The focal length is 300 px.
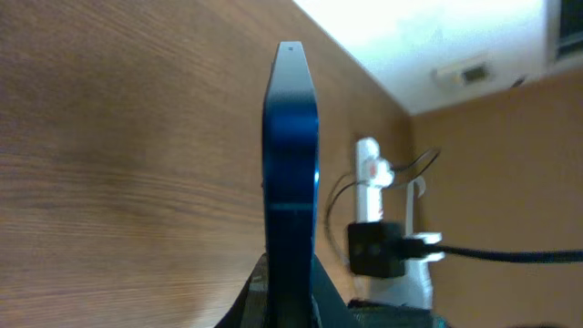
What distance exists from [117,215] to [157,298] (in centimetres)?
8.6

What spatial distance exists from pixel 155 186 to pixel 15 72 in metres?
0.138

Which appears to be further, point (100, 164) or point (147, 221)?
point (147, 221)

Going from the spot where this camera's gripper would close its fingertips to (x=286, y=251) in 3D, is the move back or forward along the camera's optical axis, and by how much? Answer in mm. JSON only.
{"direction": "back", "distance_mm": 36}

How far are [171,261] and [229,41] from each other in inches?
11.51

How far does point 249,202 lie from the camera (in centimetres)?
38.3

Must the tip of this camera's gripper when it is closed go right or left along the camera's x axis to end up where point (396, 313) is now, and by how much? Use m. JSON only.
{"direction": "right", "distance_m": 0.059}

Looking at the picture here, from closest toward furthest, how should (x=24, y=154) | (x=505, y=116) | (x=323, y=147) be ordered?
1. (x=24, y=154)
2. (x=323, y=147)
3. (x=505, y=116)

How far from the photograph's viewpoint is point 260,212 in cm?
39.4

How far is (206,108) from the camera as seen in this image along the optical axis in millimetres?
358

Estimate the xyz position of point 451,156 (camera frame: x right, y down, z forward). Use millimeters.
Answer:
(495, -25, 916)

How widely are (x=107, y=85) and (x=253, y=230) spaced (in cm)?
22.7

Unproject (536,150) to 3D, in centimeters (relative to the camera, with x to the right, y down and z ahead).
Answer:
(65.3, -3.6, 78.1)

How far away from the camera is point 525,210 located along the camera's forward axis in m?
0.765

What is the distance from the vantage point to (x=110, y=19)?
28.8cm

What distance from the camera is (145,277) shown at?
270 millimetres

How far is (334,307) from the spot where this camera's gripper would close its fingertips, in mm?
37

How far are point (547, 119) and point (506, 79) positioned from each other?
150 millimetres

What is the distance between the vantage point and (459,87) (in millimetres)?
843

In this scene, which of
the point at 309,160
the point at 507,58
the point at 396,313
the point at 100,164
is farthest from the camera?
the point at 507,58

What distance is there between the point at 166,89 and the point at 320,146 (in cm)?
29.0

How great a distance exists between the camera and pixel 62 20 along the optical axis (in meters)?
0.256

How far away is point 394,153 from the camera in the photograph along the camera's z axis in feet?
2.714

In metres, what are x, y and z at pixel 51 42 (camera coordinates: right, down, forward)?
(-0.203, -0.103, 0.247)

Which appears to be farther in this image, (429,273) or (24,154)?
(429,273)

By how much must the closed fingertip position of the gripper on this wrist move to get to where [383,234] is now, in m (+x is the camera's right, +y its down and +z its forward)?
(0.072, 0.020, 0.132)
